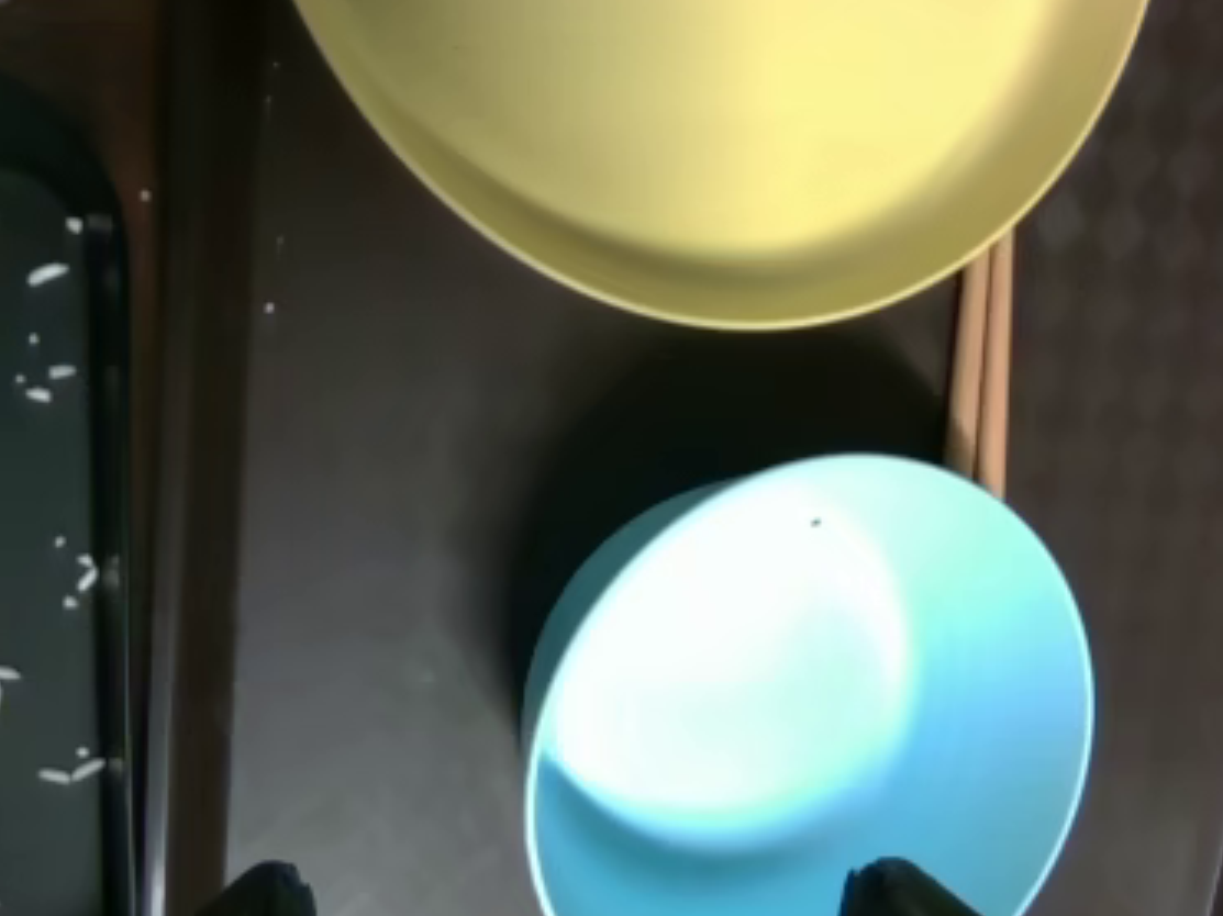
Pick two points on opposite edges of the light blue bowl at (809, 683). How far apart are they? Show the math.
True size ≈ 11.4 cm
Opposite edges: (532, 757), (1086, 757)
Size in the image = 1086 − 532 = 554 px
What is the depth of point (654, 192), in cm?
21.7
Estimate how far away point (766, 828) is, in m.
0.25
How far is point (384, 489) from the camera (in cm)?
21.3
